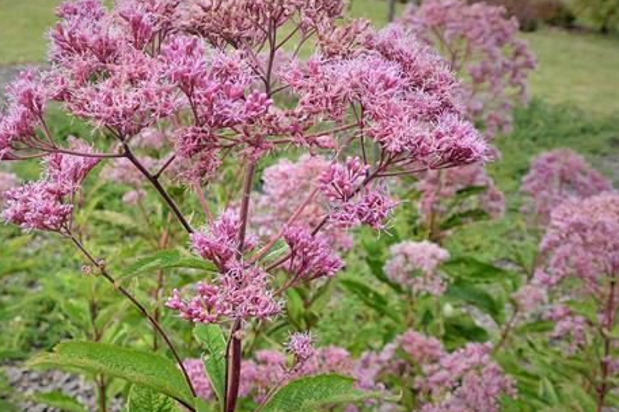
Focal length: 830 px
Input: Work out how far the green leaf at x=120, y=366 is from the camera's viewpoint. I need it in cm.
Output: 34.0
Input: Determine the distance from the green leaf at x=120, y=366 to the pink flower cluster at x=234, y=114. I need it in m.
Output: 0.112
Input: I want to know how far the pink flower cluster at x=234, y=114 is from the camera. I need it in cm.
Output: 32.9
